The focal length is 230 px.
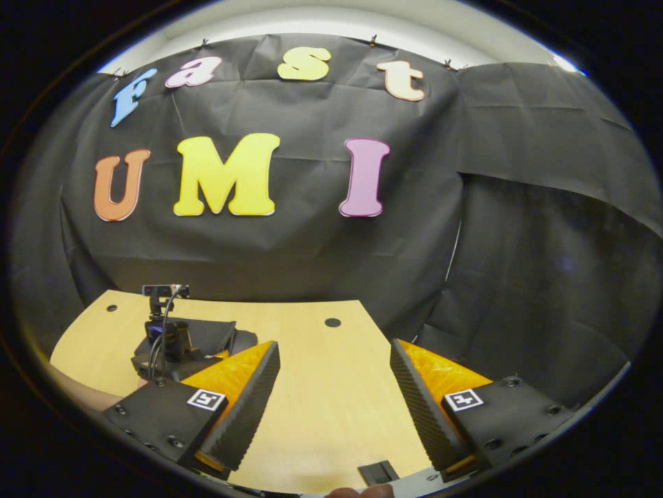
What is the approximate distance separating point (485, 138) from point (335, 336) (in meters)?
1.046

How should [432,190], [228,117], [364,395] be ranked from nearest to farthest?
[364,395]
[228,117]
[432,190]

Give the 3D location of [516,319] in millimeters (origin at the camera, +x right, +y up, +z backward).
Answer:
(757, -324, -630)

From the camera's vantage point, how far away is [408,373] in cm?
9.7

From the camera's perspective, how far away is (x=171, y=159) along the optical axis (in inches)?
21.33

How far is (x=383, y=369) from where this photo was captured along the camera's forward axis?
0.488 m

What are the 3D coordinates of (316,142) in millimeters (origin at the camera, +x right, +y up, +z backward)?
(-50, 395, -649)

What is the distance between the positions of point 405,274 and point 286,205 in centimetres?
53.7

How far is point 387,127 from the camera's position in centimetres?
68.8

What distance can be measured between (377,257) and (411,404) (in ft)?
2.364

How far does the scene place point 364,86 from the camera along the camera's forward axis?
63.5 centimetres

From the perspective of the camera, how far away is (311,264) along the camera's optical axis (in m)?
0.733

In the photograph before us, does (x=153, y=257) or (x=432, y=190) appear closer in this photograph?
(x=153, y=257)

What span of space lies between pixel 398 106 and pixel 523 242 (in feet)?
2.542

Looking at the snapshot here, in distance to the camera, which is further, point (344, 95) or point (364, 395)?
point (344, 95)

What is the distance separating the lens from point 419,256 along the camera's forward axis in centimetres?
83.3

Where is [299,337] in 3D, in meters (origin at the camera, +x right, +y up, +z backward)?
(-0.094, -0.290, -0.591)

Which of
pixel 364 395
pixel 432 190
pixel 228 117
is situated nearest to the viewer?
pixel 364 395

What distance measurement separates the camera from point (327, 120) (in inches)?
25.20

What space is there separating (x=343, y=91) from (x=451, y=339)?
131.1cm

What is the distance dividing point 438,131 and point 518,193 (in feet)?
1.448

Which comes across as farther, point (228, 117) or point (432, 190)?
point (432, 190)

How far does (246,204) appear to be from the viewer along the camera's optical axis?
635mm
